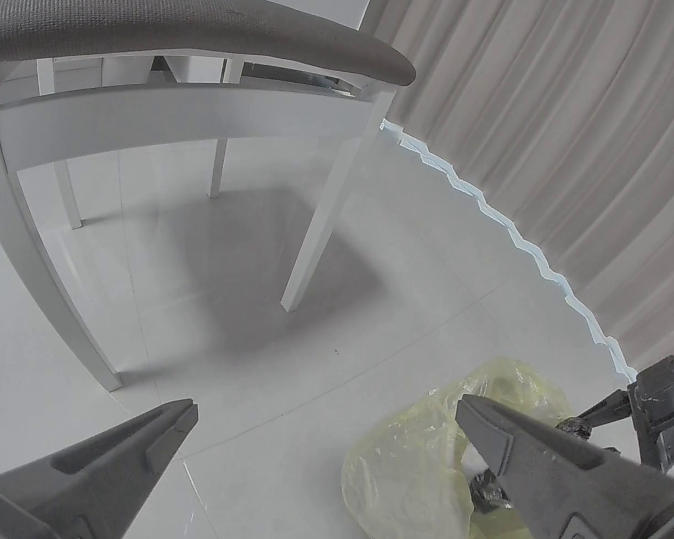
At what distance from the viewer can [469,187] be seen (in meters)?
1.399

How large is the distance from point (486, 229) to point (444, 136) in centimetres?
60.9

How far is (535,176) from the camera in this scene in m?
1.140

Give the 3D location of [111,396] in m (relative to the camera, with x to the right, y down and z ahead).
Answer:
(-0.324, 0.188, 0.317)

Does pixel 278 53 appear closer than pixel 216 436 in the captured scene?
Yes

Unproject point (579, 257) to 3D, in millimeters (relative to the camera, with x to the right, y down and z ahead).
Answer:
(1085, -50, 1048)

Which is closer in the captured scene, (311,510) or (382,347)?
(311,510)

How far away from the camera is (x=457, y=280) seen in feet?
2.692

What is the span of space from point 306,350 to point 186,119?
1.382 feet

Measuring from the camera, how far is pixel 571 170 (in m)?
0.999

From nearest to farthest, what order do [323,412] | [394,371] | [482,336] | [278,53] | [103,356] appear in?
1. [278,53]
2. [103,356]
3. [323,412]
4. [394,371]
5. [482,336]

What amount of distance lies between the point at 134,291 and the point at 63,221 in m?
0.273

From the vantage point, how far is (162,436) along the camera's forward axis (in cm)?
6.8

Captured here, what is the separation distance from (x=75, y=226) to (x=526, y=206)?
5.469ft

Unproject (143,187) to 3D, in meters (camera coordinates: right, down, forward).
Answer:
(-0.483, -0.206, 0.603)

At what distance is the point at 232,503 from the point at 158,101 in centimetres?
44.7

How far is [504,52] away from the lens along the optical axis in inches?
41.70

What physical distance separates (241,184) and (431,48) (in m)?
1.408

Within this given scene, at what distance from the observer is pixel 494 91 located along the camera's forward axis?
118.4cm

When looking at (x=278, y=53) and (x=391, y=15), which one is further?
(x=391, y=15)

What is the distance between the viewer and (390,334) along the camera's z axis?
1.947ft

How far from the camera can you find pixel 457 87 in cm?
129.7

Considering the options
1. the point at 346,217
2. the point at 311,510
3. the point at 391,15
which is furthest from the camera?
the point at 391,15
